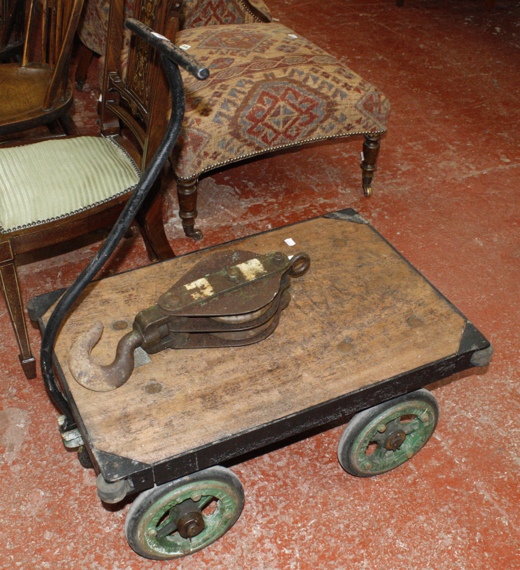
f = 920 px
[INFO] range the point at (355, 314) to the green cast iron wheel at pixel (184, 513): 0.53 m.
[INFO] distant one of the point at (321, 467), the green cast iron wheel at pixel (184, 513): The point at (321, 467).
[INFO] estimated 3D distance, the point at (244, 412) to the wooden cart at pixel (261, 383): 0.08 m.
[INFO] the wooden cart camera range: 1.75 m.
[INFO] the point at (244, 412) range from camera: 1.70 m.
[INFO] distance from camera to the point at (355, 314): 1.88 m.
